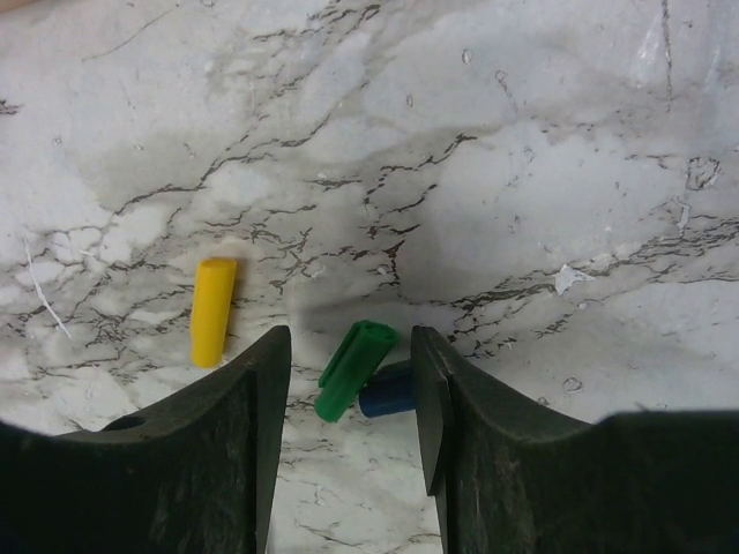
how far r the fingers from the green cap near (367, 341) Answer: ~6 mm
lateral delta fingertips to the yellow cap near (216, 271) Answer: left 44 mm
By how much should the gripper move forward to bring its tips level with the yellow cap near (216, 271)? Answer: ~16 mm
